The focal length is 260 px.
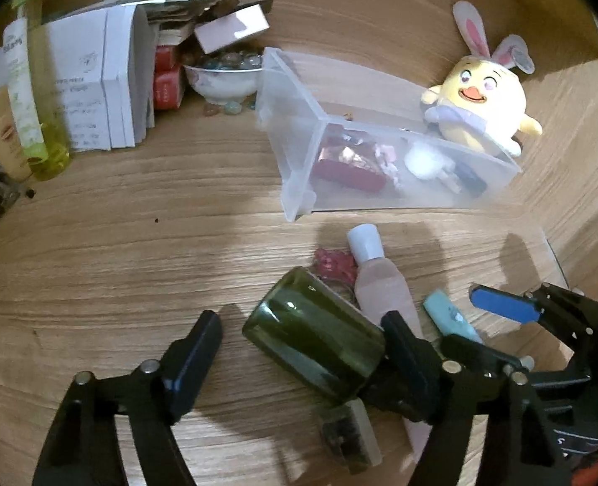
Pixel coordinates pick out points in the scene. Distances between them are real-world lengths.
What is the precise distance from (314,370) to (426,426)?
7.3 cm

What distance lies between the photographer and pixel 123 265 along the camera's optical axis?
127 mm

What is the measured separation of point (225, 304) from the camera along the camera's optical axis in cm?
13.0

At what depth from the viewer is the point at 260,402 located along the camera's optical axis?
104mm

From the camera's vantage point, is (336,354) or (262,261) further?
(262,261)

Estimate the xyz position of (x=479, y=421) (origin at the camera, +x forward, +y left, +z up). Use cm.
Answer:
(10.8, -12.1, -11.8)

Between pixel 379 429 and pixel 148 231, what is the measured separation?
17.8cm

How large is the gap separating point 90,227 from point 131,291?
2.53 inches

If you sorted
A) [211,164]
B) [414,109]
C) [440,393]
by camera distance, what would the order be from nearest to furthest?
[440,393] → [211,164] → [414,109]

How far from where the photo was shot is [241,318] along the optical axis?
127 millimetres

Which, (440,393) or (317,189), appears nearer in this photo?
(440,393)

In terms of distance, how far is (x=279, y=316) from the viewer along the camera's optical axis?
0.097m

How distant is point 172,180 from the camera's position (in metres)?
0.174

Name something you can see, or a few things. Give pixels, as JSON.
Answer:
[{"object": "dark green glass bottle", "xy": [316, 337]}, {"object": "yellow-green bottle", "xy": [47, 116]}]

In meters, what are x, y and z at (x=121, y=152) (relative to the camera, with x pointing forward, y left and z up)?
(0.182, 0.161, 0.083)

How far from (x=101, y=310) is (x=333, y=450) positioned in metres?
0.139

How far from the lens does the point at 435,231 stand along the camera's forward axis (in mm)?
205

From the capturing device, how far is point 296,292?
0.330 feet
